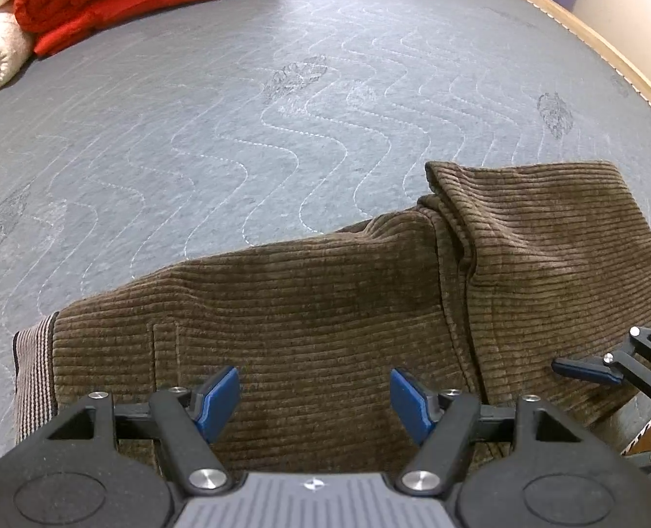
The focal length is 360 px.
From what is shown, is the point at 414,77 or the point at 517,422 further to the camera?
the point at 414,77

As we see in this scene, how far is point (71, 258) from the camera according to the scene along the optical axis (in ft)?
0.884

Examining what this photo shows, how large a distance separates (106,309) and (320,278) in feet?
0.473

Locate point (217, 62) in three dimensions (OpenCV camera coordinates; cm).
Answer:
(-14.8, -28.4, 43.4)

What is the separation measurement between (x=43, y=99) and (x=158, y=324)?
49.6cm

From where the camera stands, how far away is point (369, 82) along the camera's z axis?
43.0 cm

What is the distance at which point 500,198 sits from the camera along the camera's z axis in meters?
0.276

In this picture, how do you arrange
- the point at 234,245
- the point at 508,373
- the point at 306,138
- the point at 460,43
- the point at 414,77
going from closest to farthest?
1. the point at 508,373
2. the point at 234,245
3. the point at 306,138
4. the point at 414,77
5. the point at 460,43

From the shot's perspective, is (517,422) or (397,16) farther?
(397,16)

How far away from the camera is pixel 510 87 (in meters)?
0.458

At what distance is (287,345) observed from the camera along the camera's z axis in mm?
234

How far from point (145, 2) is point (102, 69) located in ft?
0.709

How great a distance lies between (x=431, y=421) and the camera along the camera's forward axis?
0.090 metres

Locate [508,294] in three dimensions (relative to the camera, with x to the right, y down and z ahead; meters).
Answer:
(0.140, 0.022, 0.253)

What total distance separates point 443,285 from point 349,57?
37.3cm

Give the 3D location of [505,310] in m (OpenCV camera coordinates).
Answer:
(0.136, 0.034, 0.250)

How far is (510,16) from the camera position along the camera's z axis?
0.661m

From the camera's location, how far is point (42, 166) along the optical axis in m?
0.325

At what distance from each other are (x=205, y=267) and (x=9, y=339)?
0.207m

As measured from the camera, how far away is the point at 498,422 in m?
0.087

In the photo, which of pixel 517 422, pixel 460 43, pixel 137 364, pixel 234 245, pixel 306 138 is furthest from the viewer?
pixel 460 43

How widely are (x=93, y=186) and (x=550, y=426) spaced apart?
400 millimetres

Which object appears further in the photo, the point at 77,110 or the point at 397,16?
the point at 397,16
